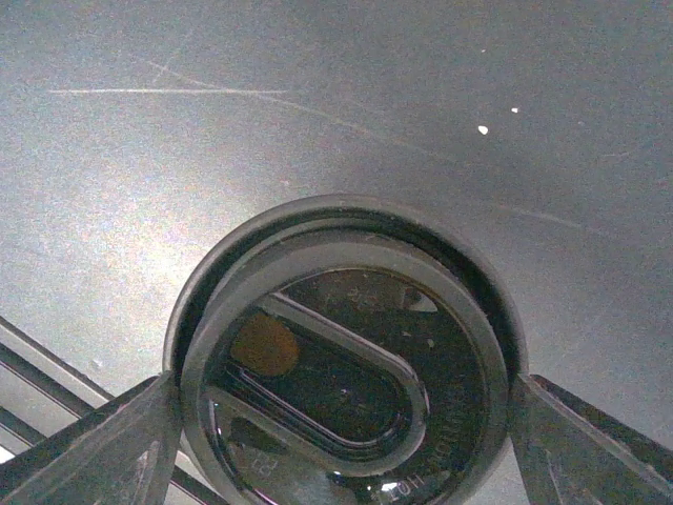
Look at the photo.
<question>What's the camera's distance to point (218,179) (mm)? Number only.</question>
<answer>203</answer>
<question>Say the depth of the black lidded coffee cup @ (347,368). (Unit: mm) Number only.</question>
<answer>91</answer>
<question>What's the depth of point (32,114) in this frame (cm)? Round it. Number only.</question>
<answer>20</answer>
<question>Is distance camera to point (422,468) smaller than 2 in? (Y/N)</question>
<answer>N</answer>
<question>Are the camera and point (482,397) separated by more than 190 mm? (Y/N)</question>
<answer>N</answer>
